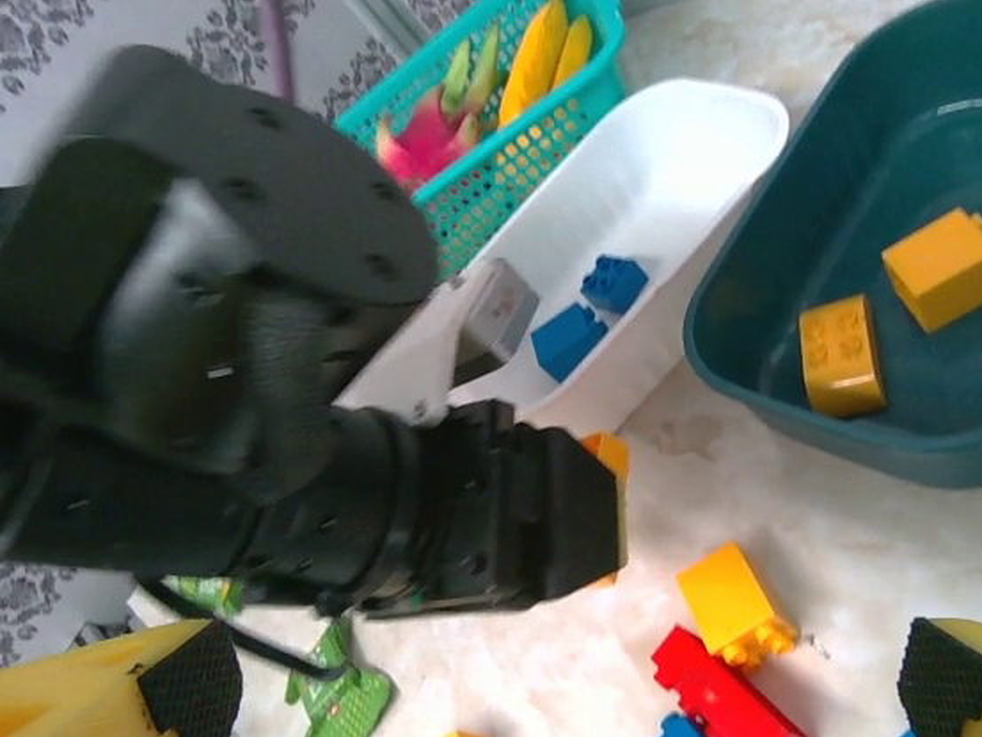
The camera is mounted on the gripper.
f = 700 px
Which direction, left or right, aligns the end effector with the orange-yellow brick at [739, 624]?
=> The orange-yellow brick at [739, 624]? right.
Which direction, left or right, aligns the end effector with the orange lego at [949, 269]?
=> The orange lego at [949, 269]? right.
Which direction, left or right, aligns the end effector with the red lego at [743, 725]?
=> The red lego at [743, 725]? right.
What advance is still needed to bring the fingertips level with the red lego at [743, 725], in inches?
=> 4.4 inches or so.
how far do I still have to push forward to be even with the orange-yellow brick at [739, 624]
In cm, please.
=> About 14.3 centimetres, forward only.
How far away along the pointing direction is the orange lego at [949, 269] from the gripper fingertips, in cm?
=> Roughly 22.9 centimetres ahead of the tips.
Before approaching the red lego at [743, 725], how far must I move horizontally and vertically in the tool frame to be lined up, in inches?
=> Aligning the claw with the red lego at [743, 725] in the gripper frame takes 2.6 inches to the right and 6.1 inches down.
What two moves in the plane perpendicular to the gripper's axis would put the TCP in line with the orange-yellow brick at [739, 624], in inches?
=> The gripper should go 2.7 inches to the right and 5.3 inches down.
